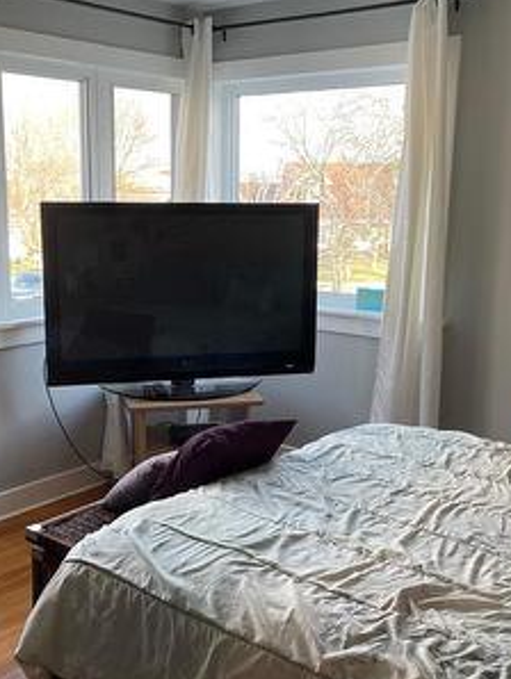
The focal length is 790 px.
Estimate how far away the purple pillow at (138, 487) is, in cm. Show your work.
Opposite edges: (104, 510), (176, 451)
Real size: about 27.0 cm
Size in the image = sqrt((176 - 104)^2 + (510 - 451)^2) = 93 px
Distance = focal length * real size / size in the image = 790 * 27.0 / 93 = 229.4 cm
